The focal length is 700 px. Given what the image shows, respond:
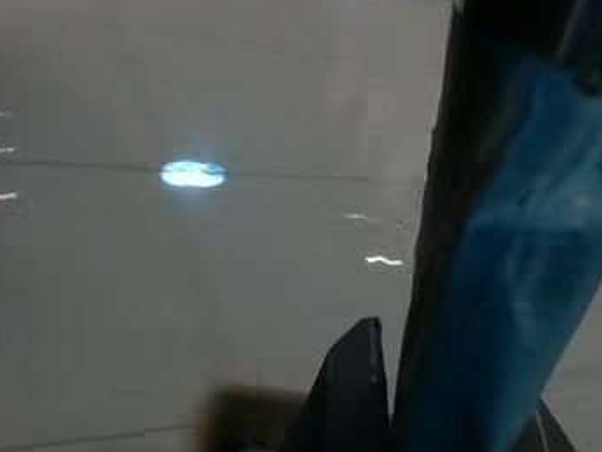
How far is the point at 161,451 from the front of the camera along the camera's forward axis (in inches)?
31.64

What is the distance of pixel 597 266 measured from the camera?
0.189 feet

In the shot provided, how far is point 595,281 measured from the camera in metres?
0.058

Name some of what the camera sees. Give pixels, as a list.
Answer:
- blue-wrapped handle (508, 294)

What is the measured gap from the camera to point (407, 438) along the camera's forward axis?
0.063 metres

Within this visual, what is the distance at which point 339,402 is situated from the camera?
3.06 inches

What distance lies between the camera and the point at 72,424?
803mm

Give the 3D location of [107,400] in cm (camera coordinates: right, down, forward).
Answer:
(-22.9, 20.8, 83.1)

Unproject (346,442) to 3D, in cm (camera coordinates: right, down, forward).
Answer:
(0.5, 2.3, 7.2)

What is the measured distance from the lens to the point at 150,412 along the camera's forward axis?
2.735ft

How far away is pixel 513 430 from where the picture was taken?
6.2 cm
